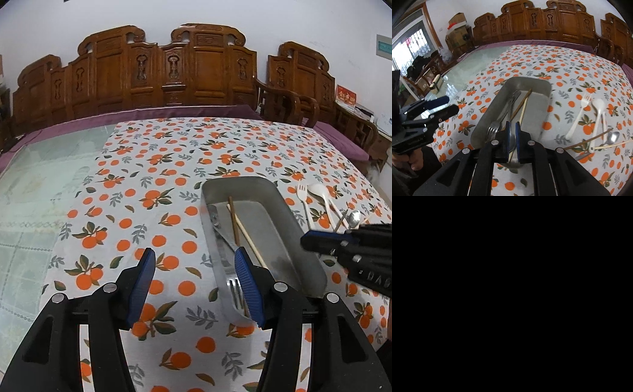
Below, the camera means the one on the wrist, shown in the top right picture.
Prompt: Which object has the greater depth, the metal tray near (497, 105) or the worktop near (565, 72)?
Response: the worktop

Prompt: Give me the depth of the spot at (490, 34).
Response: approx. 1.314 meters

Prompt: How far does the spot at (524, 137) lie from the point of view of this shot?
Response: approx. 0.090 meters

